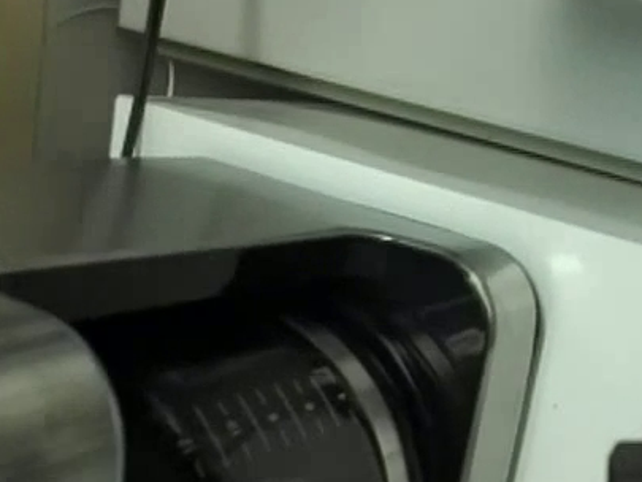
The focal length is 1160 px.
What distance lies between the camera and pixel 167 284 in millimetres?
366

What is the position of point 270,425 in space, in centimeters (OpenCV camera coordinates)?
(-1.6, 5.9, 37.3)

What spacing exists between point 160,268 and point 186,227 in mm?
43

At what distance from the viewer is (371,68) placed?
666mm

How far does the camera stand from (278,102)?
27.03 inches

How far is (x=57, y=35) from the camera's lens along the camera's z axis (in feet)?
2.461

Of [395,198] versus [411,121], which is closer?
[395,198]

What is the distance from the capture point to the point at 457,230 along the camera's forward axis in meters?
0.484

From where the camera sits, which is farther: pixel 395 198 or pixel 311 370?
pixel 395 198

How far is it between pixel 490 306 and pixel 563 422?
0.069 metres

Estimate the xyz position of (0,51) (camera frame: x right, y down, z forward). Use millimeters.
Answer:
(-168, -99, 671)

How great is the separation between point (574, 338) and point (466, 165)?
140mm

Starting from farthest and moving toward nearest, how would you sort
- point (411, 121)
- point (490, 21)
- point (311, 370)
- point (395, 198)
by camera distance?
point (411, 121), point (490, 21), point (395, 198), point (311, 370)

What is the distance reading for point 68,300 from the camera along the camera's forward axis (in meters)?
0.333

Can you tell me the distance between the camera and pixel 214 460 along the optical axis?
0.352 metres

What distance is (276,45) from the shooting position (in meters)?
0.705

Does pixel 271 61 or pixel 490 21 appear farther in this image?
pixel 271 61

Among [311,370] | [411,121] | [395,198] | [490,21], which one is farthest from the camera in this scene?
[411,121]

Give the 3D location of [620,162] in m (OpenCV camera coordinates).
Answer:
(0.153, -0.041, 0.587)

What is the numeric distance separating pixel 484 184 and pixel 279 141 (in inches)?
3.75

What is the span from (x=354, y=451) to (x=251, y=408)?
41mm

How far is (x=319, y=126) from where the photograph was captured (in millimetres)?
621

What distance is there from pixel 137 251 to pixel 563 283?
0.174m
